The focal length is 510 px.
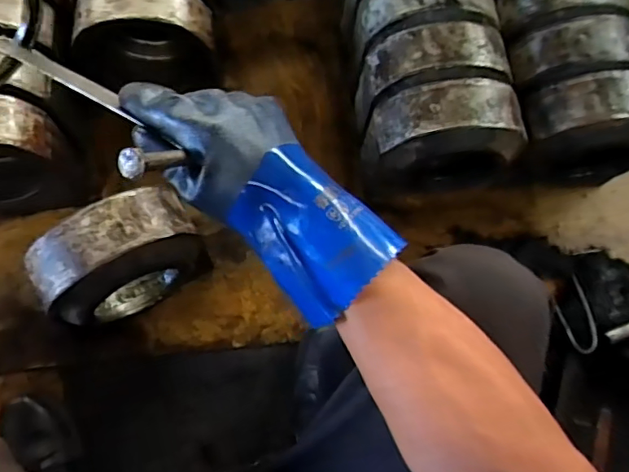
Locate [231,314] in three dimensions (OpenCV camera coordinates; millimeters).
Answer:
(-141, 133, 868)

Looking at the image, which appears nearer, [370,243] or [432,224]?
[370,243]

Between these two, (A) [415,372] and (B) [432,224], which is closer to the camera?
(A) [415,372]

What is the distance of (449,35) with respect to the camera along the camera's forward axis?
788 mm

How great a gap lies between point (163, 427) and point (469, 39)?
0.764m

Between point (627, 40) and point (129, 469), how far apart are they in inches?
40.03

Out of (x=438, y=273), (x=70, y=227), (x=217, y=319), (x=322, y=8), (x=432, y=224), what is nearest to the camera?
(x=438, y=273)

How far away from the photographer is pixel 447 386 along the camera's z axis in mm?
329

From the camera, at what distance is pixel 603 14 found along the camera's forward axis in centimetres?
81.7

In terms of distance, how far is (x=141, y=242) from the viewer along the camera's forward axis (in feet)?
2.100

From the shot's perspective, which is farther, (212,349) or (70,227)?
(212,349)

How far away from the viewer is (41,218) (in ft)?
2.990

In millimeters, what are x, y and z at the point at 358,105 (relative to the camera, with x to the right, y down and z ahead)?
(80, -240, 947)

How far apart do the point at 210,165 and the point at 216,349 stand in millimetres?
540

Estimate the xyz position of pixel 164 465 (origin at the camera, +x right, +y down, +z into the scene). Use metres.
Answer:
(-0.233, 0.356, 0.790)

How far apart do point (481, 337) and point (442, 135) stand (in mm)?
442

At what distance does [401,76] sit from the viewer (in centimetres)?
77.8

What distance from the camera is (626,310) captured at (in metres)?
0.888

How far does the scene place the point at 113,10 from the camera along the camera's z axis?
0.762m

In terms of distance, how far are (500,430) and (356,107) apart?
72.5 cm

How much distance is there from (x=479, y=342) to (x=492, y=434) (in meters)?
0.060

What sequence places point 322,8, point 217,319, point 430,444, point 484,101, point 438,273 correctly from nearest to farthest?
point 430,444
point 438,273
point 484,101
point 217,319
point 322,8

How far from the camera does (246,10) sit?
1117 mm
